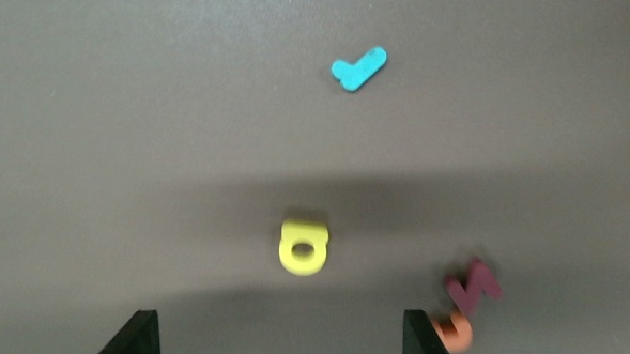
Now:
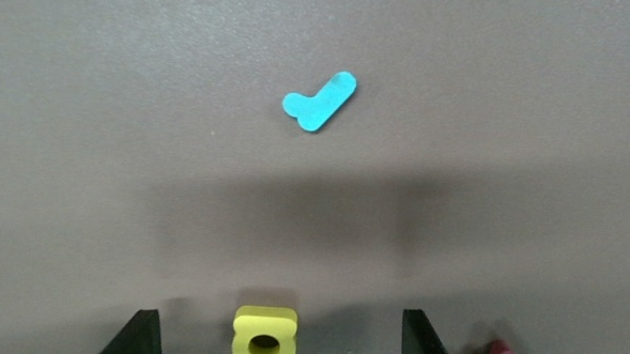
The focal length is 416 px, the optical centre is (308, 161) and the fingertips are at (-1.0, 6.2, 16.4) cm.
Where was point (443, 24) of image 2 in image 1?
[453, 17]
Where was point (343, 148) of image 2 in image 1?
[373, 105]
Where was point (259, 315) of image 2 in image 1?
[300, 225]
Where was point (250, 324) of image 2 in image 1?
[293, 232]
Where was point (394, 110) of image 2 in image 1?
[413, 79]
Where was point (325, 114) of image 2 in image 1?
[362, 79]
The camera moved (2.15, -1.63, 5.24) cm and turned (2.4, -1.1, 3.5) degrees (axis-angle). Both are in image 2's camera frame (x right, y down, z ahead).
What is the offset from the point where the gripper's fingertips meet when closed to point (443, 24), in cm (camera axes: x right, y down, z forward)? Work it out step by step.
Match in image 1: (453, 17)
Lens distortion: small
Corrected for the turn = (453, 17) rotated by (-2.4, 1.1, -3.5) degrees = (451, 27)
Parallax in x = 451 − 443 = 8 px, too small to triangulate
Estimated depth ≈ 15.0 cm
Right of the camera = (x − centre x) × depth ÷ focal length = (443 − 308) × 15.0 ÷ 416 = 4.9 cm
Down from the camera = (y − centre y) × depth ÷ focal length = (24 − 161) × 15.0 ÷ 416 = -4.9 cm
From the fingertips = (right, down, depth) − fingertips = (4.9, -4.9, 15.0) − (-1.0, 6.2, 16.4) = (5.9, -11.1, -1.4) cm
Between the fingers? no
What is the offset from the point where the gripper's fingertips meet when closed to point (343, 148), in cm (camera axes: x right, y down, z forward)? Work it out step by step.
Match in image 1: (373, 105)
Lens distortion: small
Corrected for the turn = (373, 105) rotated by (-2.4, 1.1, -3.5) degrees = (378, 118)
Parallax in x = 378 − 343 = 35 px
Pixels from centre = 378 − 308 = 70 px
Depth = (focal length × move right − pixels from centre × move ahead) ÷ parallax = (416 × 2.15 − 70 × 5.24) ÷ 35 = (894.4 − 366.8) ÷ 35 = 527.6 ÷ 35 = 15.1 cm
Right of the camera = (x − centre x) × depth ÷ focal length = (343 − 308) × 15.1 ÷ 416 = 1.3 cm
Down from the camera = (y − centre y) × depth ÷ focal length = (148 − 161) × 15.1 ÷ 416 = -0.5 cm
From the fingertips = (right, down, depth) − fingertips = (1.3, -0.5, 15.1) − (-1.0, 6.2, 16.4) = (2.3, -6.7, -1.3) cm
Between the fingers? no
